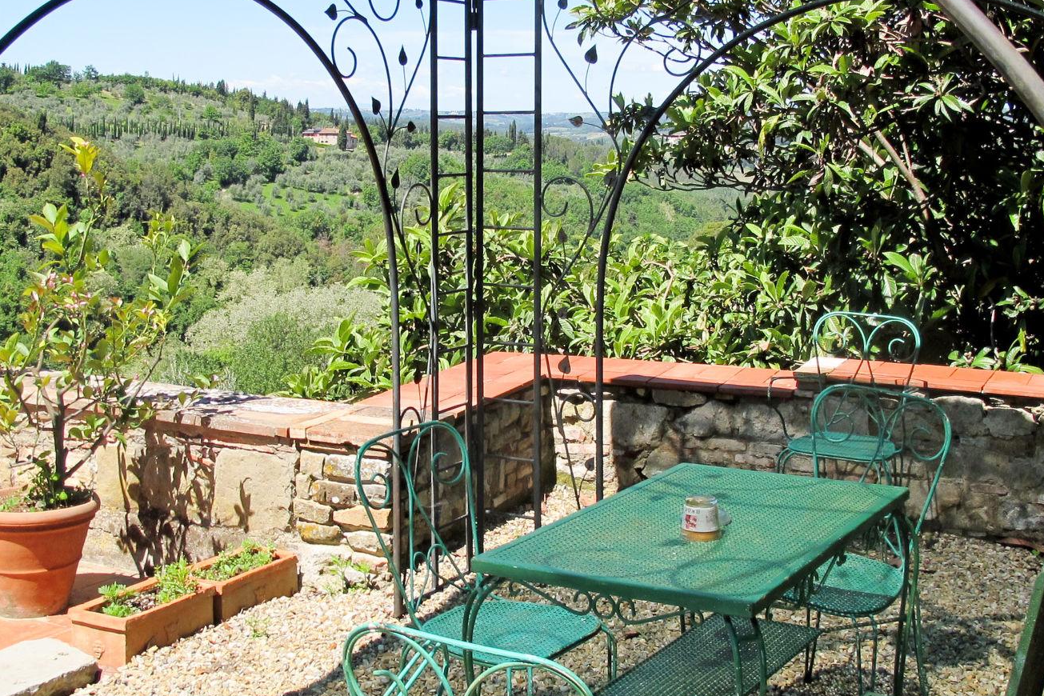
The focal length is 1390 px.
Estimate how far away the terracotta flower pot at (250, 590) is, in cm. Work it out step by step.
Edges: (212, 600), (298, 567)
Actual span ≈ 31.6 cm
Span in the image = sqrt((298 - 212)^2 + (600 - 567)^2) = 92 px
Depth = focal length * actual span / span in the image = 1390 * 31.6 / 92 = 477.4 cm
